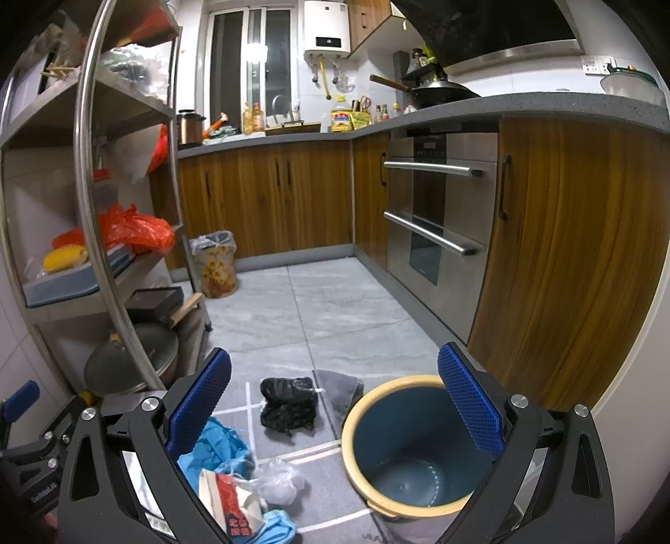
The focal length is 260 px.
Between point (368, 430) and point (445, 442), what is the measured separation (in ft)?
0.587

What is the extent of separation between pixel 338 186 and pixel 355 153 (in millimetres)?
223

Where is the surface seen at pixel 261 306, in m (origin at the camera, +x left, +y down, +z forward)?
(0.352, 0.142, 1.174)

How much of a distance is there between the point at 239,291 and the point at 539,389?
4.460 ft

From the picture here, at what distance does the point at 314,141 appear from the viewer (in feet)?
4.313

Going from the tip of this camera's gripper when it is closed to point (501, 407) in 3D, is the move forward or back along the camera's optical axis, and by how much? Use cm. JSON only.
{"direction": "back", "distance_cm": 6.6}

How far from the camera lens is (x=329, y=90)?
1652mm

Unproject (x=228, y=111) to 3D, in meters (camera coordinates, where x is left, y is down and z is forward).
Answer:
(0.867, -1.334, 1.646)

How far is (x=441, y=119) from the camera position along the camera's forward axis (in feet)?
1.949

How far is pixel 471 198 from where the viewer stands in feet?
1.932

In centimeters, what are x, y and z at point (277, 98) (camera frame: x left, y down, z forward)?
(47.1, -142.3, 166.5)

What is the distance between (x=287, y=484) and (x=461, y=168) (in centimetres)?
70.7

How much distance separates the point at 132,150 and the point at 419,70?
1.644 metres

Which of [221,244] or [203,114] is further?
[203,114]

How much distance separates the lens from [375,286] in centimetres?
131.1

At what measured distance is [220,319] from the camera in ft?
3.536

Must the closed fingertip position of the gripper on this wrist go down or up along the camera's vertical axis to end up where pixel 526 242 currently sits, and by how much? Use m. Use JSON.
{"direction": "up", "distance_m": 0.110}

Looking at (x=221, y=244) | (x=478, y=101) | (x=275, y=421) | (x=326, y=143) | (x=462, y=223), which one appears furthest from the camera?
(x=326, y=143)

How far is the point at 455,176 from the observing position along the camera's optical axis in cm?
62.7

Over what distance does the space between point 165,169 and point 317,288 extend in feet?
3.650

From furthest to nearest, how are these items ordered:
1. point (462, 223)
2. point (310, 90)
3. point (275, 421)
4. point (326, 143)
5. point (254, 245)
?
1. point (310, 90)
2. point (254, 245)
3. point (326, 143)
4. point (462, 223)
5. point (275, 421)

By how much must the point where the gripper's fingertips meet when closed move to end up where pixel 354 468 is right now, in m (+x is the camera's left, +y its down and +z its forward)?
(-0.024, 0.219, 0.144)

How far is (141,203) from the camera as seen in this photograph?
1.040 meters

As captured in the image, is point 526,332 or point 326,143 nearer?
point 526,332

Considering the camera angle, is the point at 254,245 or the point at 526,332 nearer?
the point at 526,332

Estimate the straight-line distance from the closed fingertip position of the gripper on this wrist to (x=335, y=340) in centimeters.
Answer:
84.0

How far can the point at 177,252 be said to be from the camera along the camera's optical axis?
136.4 cm
